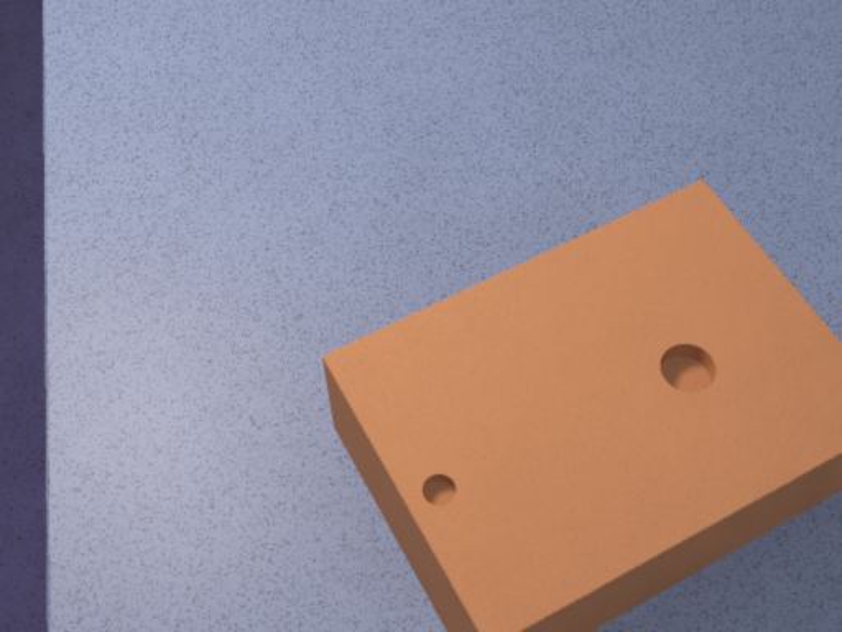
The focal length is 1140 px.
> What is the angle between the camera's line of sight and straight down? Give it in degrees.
31
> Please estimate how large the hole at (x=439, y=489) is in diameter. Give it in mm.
15
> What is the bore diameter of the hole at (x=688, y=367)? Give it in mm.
25
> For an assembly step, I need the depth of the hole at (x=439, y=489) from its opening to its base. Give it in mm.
8
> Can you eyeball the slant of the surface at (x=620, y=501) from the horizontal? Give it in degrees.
0
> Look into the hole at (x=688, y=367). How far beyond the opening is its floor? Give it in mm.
12
